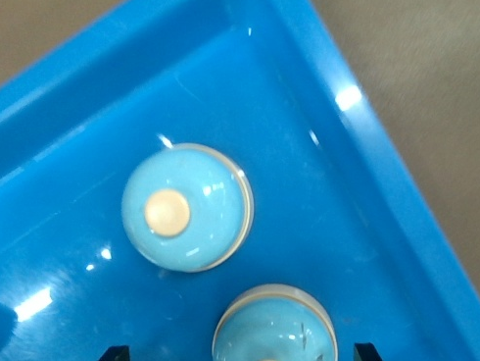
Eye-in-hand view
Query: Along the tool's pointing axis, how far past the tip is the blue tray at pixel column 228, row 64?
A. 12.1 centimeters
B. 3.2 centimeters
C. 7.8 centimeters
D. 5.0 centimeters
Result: D.
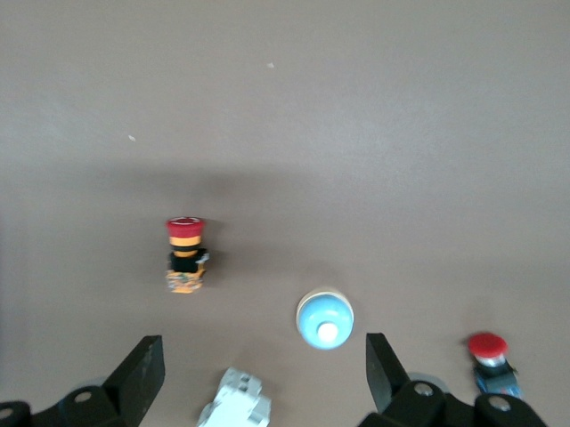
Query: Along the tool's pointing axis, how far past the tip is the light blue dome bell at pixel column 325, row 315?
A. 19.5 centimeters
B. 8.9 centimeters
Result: A.
